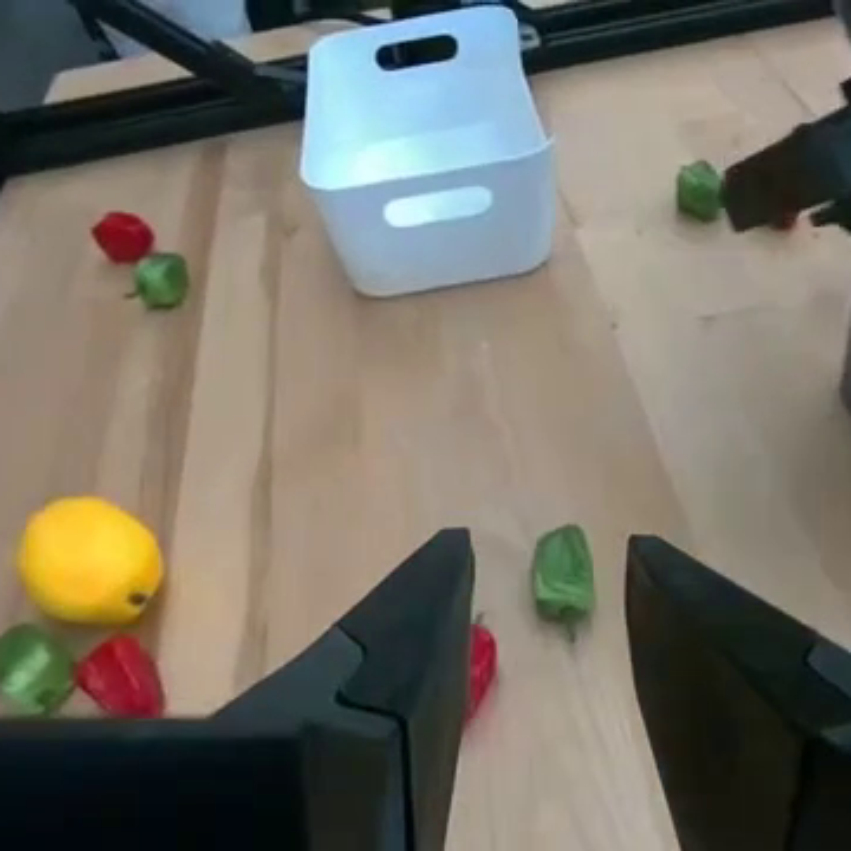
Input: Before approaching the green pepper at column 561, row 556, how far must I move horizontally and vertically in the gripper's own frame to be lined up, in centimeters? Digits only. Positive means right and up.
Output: [2.0, -9.9]
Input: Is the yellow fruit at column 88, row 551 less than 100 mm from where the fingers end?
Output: no
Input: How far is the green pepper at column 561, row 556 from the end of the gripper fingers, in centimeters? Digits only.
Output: 20.1
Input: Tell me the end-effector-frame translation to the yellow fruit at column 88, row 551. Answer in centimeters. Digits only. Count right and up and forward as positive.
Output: [-17.3, -10.1, 17.9]
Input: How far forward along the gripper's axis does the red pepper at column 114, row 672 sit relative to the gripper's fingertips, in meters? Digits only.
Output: 0.152
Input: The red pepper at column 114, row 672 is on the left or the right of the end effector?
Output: left
